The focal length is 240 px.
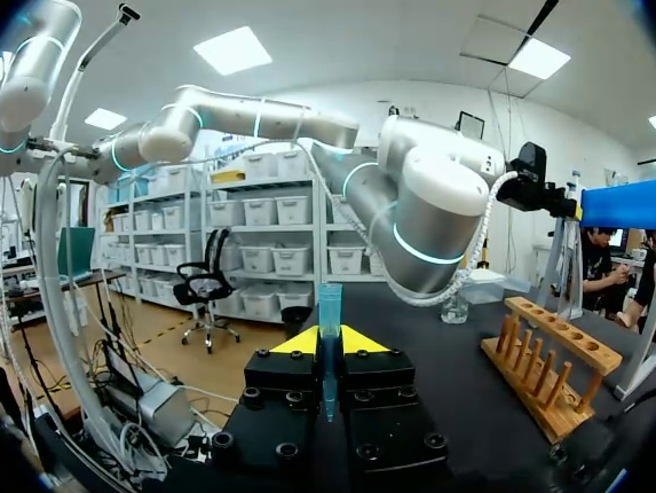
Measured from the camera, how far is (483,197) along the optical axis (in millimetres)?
213

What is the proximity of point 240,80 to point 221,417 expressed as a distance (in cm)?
308.7

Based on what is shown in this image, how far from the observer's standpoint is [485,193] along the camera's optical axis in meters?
0.214

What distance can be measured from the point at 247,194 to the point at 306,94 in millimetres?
1343

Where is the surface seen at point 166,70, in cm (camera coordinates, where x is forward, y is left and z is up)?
(162.2, 174.5, 186.3)

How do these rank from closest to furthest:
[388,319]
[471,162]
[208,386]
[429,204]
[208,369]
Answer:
[429,204], [471,162], [388,319], [208,386], [208,369]

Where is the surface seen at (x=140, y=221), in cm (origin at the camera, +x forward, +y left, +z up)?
(237.6, 238.2, 29.3)

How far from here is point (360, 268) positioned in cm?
194.8

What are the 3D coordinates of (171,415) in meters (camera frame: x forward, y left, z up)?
(0.621, 0.617, -0.669)

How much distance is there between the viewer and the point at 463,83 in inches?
79.52

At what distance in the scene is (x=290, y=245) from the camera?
2201mm

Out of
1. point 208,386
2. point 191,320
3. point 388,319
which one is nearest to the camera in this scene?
point 388,319

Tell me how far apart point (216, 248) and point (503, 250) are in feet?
9.156

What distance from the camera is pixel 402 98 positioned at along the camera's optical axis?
2224 mm

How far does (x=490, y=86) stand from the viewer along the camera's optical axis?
1.924 metres

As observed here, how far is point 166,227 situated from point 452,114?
3458 mm

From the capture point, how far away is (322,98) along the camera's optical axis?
237.2 cm

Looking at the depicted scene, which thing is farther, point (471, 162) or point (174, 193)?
point (174, 193)

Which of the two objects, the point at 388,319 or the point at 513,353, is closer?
the point at 513,353

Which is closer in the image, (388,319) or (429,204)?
(429,204)

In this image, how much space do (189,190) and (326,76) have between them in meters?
1.942

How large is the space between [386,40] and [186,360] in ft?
10.365

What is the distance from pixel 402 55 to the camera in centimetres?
176.0
